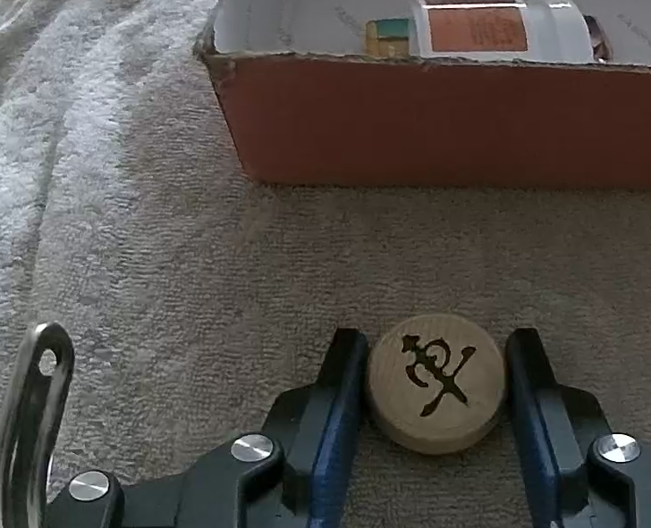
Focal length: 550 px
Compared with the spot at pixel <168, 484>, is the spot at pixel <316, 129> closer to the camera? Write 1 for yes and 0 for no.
0

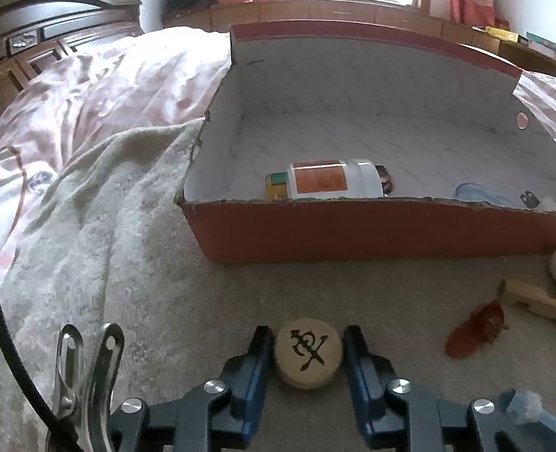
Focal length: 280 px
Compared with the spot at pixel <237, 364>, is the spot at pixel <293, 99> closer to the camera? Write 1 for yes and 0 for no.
0

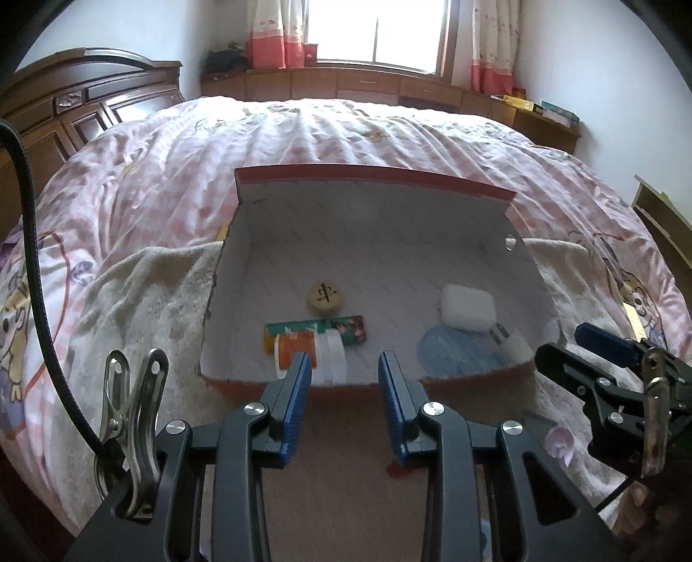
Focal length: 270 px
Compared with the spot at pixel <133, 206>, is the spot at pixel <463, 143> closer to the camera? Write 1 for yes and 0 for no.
0

